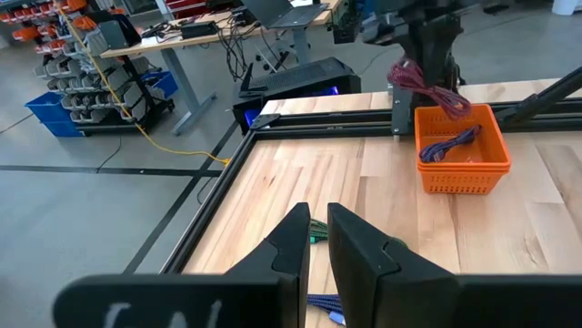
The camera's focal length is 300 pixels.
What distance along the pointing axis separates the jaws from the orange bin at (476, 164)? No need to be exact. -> 27cm
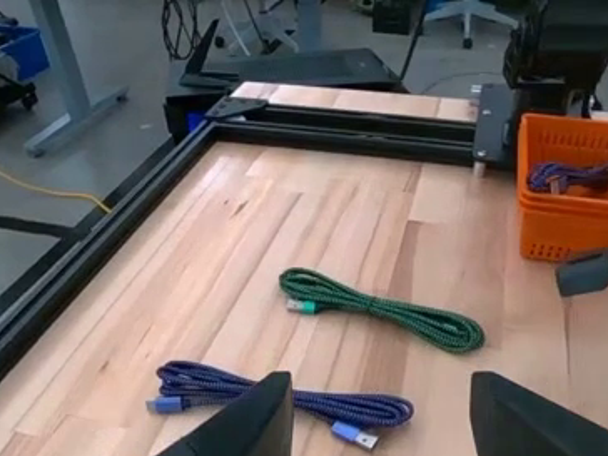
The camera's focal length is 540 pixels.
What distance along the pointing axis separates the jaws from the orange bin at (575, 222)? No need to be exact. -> 33cm
